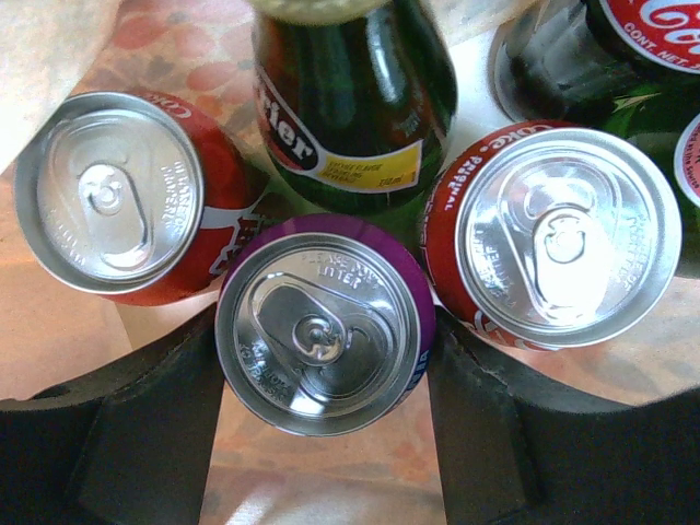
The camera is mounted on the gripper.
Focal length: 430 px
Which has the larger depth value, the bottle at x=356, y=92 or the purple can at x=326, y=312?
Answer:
The purple can
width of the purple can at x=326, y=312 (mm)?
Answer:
59 mm
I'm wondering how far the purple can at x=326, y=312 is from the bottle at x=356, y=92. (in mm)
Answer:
54 mm
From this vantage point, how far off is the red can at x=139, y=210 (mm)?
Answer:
110 mm
